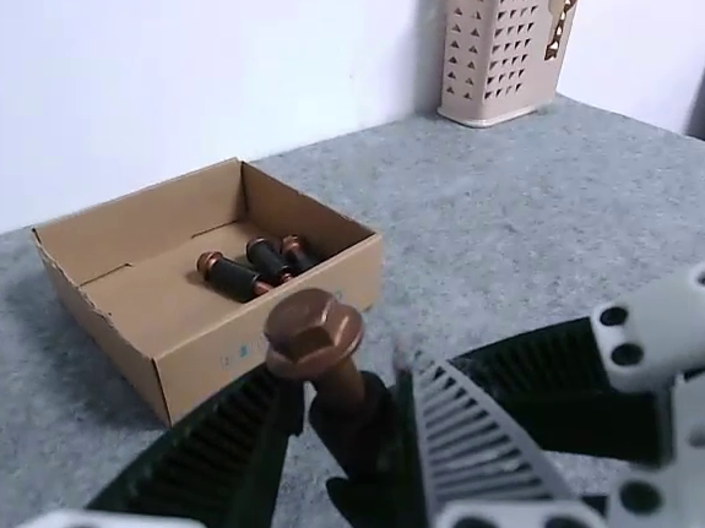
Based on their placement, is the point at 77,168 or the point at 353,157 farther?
the point at 353,157

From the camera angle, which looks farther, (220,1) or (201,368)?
(220,1)

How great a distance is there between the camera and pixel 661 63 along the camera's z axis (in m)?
0.89

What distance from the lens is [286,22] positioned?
0.50 meters

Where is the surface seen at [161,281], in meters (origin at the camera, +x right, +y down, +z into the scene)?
(-0.129, 0.012, 0.370)

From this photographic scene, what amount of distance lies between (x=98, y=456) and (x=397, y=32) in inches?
19.35

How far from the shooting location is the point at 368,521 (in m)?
0.11

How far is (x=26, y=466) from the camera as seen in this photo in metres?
0.25

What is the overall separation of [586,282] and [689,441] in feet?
0.97

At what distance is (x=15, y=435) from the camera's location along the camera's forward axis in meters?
0.27

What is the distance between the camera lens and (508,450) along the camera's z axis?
0.290 feet

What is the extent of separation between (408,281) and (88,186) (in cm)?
27.9

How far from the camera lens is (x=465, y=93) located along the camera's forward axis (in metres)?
0.61

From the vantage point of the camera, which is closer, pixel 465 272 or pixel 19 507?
pixel 19 507

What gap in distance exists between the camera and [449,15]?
58.6 centimetres

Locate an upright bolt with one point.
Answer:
(314, 332)

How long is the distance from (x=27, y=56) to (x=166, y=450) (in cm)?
39.7

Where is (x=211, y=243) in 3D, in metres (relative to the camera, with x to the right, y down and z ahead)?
(-0.104, -0.015, 0.407)
